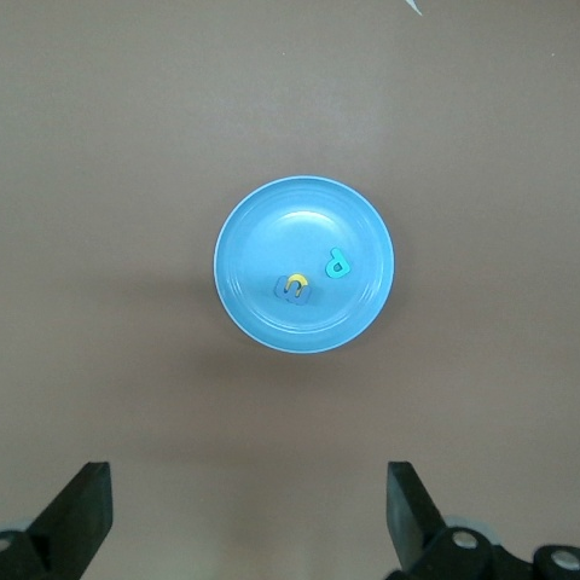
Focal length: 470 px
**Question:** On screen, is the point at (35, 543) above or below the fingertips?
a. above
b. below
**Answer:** b

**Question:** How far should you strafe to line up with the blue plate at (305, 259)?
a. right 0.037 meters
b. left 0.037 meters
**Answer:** a

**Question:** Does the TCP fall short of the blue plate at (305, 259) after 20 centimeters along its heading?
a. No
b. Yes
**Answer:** b

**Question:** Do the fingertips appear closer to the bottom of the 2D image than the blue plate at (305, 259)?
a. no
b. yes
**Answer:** b

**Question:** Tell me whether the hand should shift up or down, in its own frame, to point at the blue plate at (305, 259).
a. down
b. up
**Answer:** b

